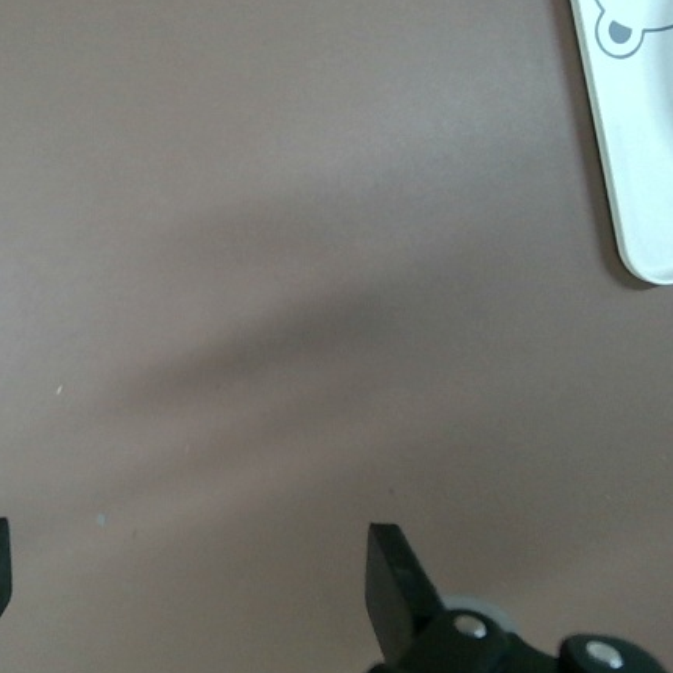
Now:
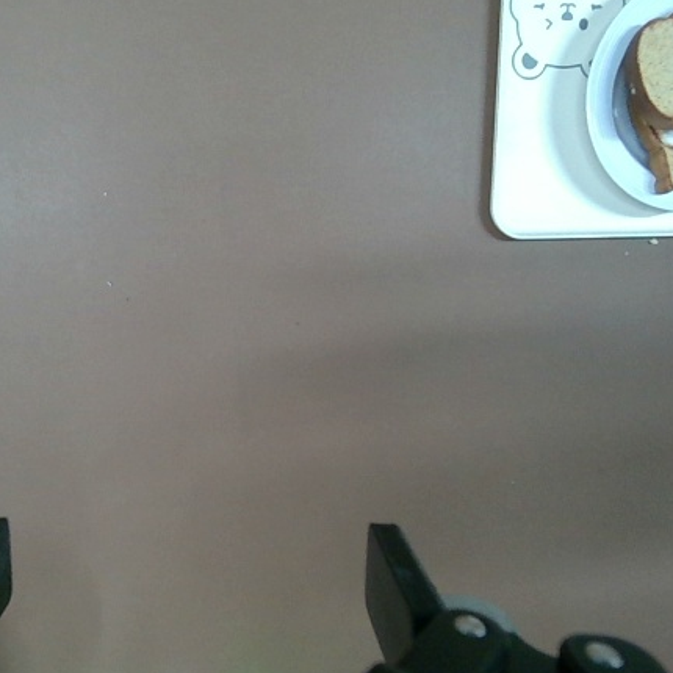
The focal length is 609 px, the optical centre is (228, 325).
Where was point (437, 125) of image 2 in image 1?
[517, 156]
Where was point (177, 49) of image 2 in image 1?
[115, 144]
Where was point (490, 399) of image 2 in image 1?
out of view
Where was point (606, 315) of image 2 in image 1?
out of view
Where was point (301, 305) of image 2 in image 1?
[393, 465]
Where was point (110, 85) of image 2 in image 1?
[26, 225]
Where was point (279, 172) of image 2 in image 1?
[313, 284]
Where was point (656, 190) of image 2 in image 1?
out of view
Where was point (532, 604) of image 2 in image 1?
out of view
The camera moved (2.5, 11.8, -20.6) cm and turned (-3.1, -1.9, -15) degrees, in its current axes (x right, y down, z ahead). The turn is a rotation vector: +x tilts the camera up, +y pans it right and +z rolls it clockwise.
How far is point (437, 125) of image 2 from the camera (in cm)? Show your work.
In image 1: (517, 156)
Lens distortion: small
Without the rotation = (517, 156) rotated by (3.1, 1.9, 15) degrees = (586, 203)
Shift in x = 586 - 437 = 149 px
Pixels from centre = 586 - 228 = 358 px
Depth = (focal length × move right - pixels from centre × move ahead) / shift = (609 × 2.5 - 358 × (-20.6)) / 149 = (1522.5 - (-7374.8)) / 149 = 8897.3 / 149 = 59.7 cm
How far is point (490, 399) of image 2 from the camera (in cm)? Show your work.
In image 1: out of view, so can't triangulate
Estimated depth ≈ 64.1 cm
